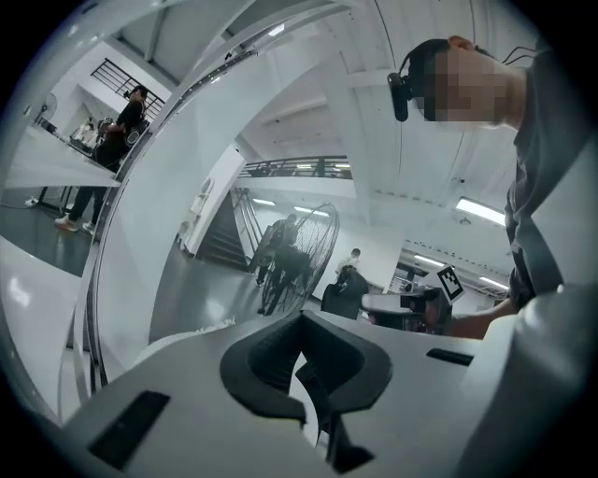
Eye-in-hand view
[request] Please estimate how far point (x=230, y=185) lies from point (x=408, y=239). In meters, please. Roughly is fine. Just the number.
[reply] 4.5
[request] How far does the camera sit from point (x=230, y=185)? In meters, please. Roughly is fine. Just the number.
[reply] 2.3
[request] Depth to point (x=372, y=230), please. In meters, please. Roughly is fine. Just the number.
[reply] 3.4
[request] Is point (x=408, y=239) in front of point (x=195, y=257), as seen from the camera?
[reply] No
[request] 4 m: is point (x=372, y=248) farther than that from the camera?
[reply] No
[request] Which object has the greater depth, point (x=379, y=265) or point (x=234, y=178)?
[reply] point (x=379, y=265)
